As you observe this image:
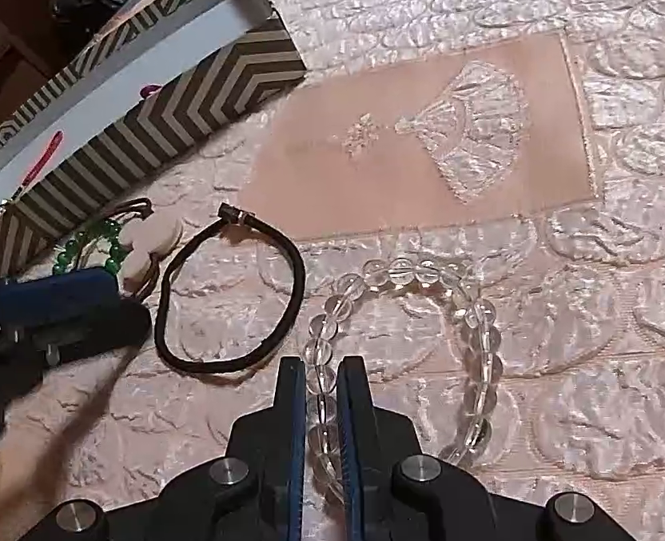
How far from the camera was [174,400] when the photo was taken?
15.3 centimetres

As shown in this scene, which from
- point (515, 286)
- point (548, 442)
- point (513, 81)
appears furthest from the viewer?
point (513, 81)

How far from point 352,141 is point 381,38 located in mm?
81

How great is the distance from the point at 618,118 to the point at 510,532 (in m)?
0.133

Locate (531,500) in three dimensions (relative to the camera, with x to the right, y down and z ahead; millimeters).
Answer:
(43, 50, 93)

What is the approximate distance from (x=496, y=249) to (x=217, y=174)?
136 mm

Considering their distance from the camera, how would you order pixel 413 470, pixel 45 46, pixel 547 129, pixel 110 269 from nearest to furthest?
pixel 413 470, pixel 547 129, pixel 110 269, pixel 45 46

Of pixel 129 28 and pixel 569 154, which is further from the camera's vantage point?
pixel 129 28

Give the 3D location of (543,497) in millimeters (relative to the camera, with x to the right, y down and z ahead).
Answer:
(46, 49, 92)

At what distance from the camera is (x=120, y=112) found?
1.088ft

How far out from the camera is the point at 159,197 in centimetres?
23.2

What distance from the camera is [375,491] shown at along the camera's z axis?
0.076m

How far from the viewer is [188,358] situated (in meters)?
0.161

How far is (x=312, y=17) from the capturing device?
282mm

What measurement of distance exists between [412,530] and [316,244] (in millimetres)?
110

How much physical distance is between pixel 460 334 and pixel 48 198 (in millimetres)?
227

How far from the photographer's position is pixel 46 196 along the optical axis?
0.773 feet

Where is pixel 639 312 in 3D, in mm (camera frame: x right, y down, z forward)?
(76, 11, 104)

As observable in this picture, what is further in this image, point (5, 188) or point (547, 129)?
point (5, 188)

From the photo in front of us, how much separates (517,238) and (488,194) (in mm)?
20

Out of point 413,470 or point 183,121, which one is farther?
point 183,121

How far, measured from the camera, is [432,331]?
128 mm

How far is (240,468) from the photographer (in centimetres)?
7.7
